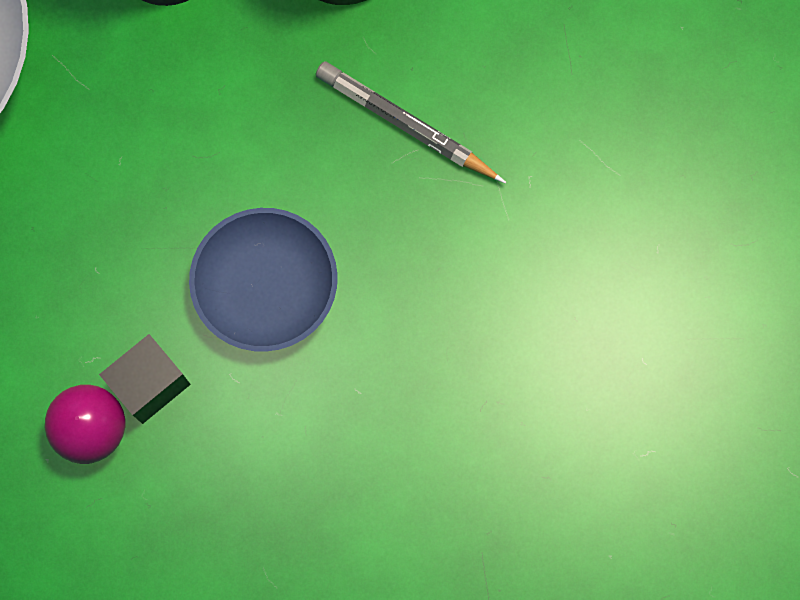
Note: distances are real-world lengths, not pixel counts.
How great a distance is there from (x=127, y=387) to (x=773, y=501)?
1.171 feet

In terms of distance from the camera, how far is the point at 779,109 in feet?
2.846

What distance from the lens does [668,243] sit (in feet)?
2.784

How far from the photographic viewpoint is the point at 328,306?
0.820 meters

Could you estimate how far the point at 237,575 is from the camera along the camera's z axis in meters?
0.805

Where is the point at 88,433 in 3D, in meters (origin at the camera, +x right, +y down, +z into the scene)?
(-0.164, 0.070, 0.782)

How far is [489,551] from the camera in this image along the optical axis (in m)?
0.808

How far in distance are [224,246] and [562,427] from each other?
215 millimetres

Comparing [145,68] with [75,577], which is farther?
[145,68]

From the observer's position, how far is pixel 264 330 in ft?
2.727

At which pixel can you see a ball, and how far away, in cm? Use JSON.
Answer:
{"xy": [84, 424], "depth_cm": 78.1}

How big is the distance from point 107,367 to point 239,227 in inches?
4.30

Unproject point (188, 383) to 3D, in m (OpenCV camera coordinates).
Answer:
(-0.117, 0.046, 0.823)

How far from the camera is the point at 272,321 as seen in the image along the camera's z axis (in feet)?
2.734

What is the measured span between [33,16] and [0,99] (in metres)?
0.075

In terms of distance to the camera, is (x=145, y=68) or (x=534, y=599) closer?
(x=534, y=599)

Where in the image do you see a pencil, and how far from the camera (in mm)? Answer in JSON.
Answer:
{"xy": [403, 119], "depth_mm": 855}

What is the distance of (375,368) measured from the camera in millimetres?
831
